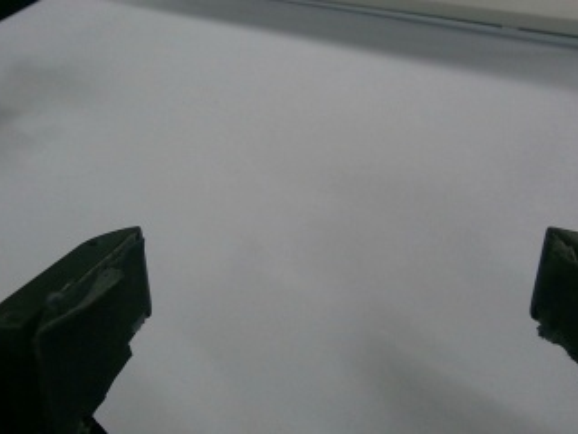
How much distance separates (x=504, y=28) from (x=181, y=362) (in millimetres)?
266

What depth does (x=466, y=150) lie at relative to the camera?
0.195 metres

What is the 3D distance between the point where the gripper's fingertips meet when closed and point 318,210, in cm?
8.3

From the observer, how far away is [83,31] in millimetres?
387

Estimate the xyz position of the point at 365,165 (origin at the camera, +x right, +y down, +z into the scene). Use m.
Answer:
(0.041, -0.027, 0.205)

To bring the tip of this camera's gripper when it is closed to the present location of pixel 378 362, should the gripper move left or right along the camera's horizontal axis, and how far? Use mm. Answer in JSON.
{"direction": "right", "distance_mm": 20}

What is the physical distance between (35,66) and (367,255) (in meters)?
0.360

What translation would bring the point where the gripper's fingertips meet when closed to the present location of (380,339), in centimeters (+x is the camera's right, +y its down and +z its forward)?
(2.2, 4.1, 3.9)

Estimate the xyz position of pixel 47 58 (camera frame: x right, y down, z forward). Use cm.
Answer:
(-22.1, -14.5, 36.6)

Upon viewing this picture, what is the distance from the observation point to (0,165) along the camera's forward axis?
0.278 m

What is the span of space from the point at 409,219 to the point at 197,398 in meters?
0.117

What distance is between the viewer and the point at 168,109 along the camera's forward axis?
0.276 meters

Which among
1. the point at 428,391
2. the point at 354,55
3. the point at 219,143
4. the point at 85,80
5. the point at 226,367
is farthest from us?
the point at 85,80

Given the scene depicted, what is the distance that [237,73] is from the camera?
0.933 ft

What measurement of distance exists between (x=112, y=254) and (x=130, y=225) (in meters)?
0.147

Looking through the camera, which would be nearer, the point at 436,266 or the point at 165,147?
the point at 436,266

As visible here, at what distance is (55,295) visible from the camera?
0.064 m

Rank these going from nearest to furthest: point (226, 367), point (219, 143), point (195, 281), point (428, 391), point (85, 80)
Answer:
point (428, 391), point (226, 367), point (195, 281), point (219, 143), point (85, 80)

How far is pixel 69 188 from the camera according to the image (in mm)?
247

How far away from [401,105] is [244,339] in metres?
0.156

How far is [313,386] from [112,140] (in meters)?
0.210

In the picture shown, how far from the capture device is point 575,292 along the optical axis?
7.4cm

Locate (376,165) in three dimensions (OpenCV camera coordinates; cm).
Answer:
(4.6, -2.7, 20.4)

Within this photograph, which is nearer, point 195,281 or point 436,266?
point 436,266

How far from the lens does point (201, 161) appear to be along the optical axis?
0.235m

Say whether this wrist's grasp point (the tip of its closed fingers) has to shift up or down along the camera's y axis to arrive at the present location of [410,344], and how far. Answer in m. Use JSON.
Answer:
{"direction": "down", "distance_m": 0.042}
